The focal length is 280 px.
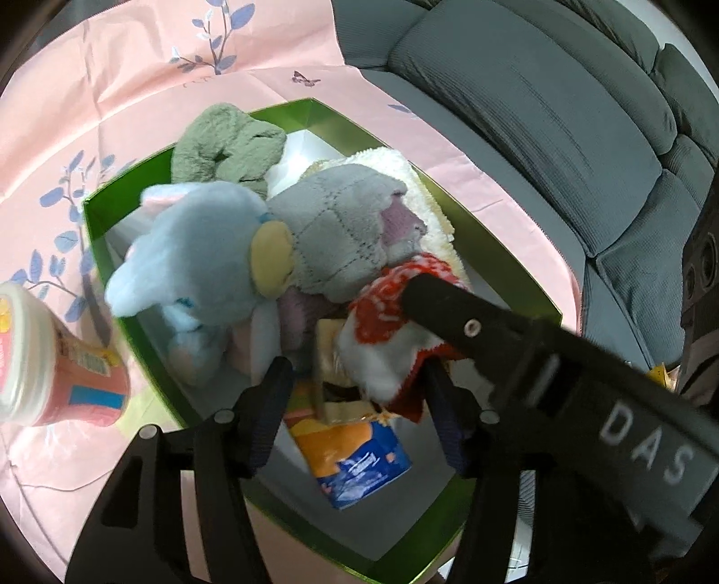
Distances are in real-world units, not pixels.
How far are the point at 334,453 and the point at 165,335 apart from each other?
111 millimetres

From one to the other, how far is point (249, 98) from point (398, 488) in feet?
1.486

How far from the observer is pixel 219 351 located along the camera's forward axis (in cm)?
13.3

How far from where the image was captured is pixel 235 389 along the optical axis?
0.149 metres

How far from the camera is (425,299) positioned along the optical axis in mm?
98

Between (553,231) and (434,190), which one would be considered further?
(553,231)

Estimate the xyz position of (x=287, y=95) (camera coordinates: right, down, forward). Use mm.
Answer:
(-105, -286, 314)

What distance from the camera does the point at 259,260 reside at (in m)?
0.102

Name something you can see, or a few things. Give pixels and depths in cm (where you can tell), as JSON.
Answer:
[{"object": "tissue pack", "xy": [355, 453], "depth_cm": 13.0}, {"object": "grey sofa", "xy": [561, 112], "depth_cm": 35.2}, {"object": "blue flower plush", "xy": [202, 270], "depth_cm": 9.1}, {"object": "pink floral sheet", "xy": [135, 90]}, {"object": "green cloth", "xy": [225, 144], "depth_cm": 14.8}, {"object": "green box", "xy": [494, 252], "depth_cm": 17.8}]

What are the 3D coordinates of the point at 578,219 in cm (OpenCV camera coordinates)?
(45.9, -15.5, 43.0)

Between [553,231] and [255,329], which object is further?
[553,231]

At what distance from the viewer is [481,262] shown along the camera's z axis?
19.2cm

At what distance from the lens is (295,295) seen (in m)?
0.140

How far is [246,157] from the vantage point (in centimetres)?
15.6

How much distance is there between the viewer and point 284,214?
0.145 meters

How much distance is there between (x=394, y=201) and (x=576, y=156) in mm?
532

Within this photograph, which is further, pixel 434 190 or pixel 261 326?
pixel 434 190

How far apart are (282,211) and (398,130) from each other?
30.7cm
